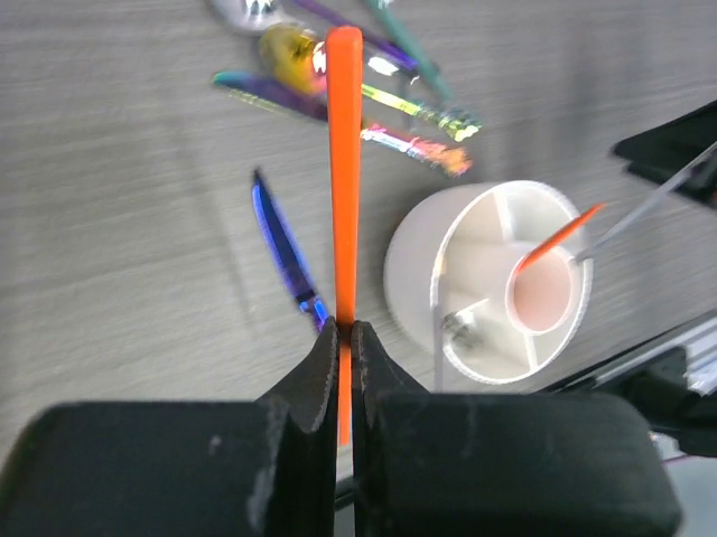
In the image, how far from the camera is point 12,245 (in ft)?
0.894

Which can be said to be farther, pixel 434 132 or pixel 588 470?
pixel 434 132

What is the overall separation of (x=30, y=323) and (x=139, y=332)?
0.064m

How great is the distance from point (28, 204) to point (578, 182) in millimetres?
482

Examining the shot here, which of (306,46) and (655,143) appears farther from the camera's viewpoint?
(655,143)

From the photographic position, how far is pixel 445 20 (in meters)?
0.374

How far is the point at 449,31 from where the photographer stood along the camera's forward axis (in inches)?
14.87

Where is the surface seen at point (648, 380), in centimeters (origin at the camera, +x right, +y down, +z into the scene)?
(34.6, 13.2, 52.3)

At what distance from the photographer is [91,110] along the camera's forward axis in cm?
28.0

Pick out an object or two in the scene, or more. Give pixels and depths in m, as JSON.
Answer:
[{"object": "eating utensils", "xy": [417, 145], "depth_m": 0.376}]

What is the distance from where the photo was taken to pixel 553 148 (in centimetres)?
44.2

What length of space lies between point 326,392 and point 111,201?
27.0 centimetres

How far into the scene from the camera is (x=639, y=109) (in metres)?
0.486

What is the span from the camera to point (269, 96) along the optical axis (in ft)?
1.056

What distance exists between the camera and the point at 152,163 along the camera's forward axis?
29.8cm

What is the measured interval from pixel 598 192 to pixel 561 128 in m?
0.089

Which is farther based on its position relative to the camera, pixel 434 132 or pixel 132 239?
pixel 434 132

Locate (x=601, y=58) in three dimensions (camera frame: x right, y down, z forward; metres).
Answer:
(0.252, -0.222, 0.453)
